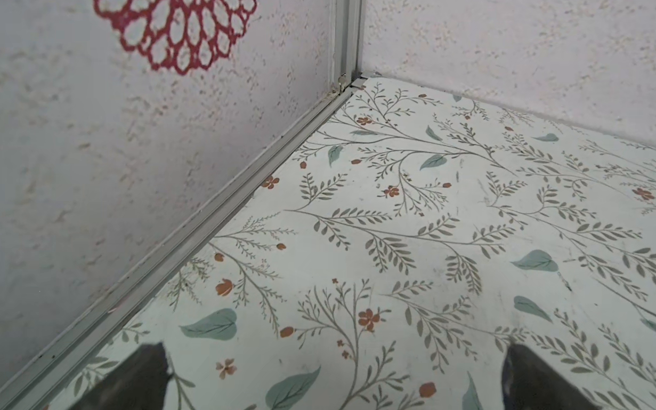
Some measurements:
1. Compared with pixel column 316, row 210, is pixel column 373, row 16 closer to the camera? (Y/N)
N
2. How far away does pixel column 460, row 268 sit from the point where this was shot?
around 25.6 cm
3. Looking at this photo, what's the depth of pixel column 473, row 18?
around 40.6 cm
